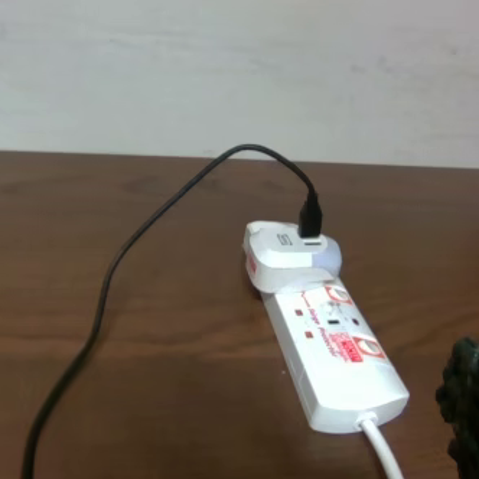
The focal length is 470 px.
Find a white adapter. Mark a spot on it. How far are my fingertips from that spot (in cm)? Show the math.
Where the fingertips would meet: at (196, 391), depth: about 9.5 cm
White adapter: at (351, 388), depth: about 28.2 cm
Ahead = object depth - fingertip depth = 28.2 - 9.5 = 18.7 cm
Right of the fingertips: about 9.3 cm
Down from the fingertips: about 6.7 cm
Straight-line distance = sqrt(ahead^2 + right^2 + down^2) = sqrt(18.7^2 + 9.3^2 + 6.7^2) = 21.9 cm
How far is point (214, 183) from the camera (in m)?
0.57
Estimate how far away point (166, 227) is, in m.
0.47
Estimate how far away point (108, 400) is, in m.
0.29
